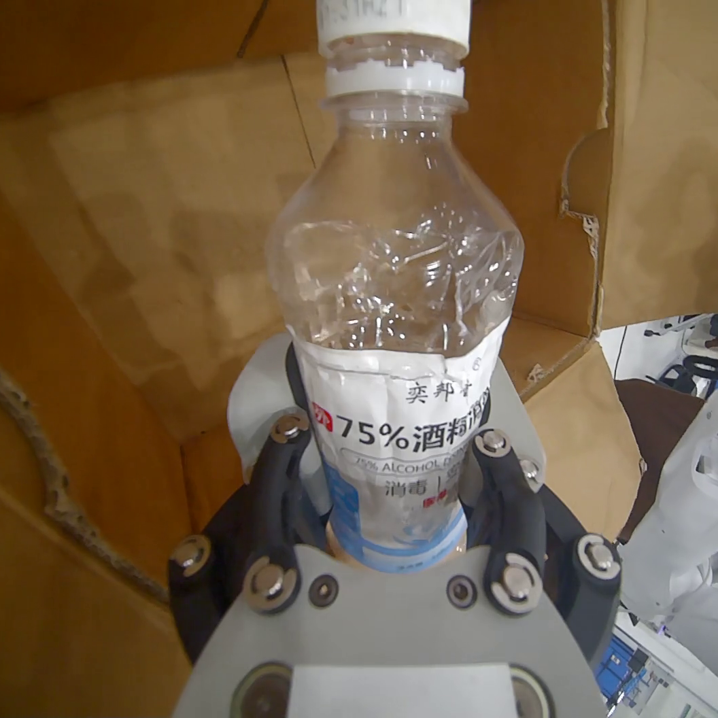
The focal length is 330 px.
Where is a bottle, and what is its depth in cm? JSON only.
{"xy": [394, 270], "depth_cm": 6.6}
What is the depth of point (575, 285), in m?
0.23
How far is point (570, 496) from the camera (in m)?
0.22
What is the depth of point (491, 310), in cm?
7.5
